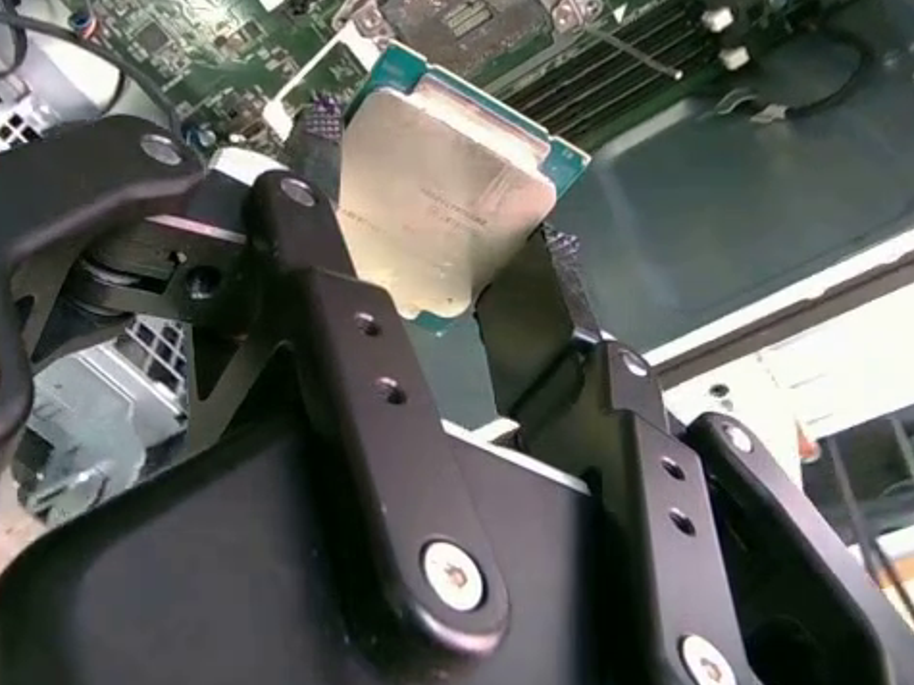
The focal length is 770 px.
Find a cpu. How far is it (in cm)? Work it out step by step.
Location: (439, 179)
Edges: (341, 141), (517, 248)
Size in the image = √((517 - 341)² + (248 - 141)²) = 206 px
True size ≈ 4.1 cm
Distance from the camera = focal length × true size / size in the image = 770 × 4.1 / 206 = 15.3 cm
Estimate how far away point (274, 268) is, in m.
0.096
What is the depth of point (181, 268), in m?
0.103
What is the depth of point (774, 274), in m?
0.249
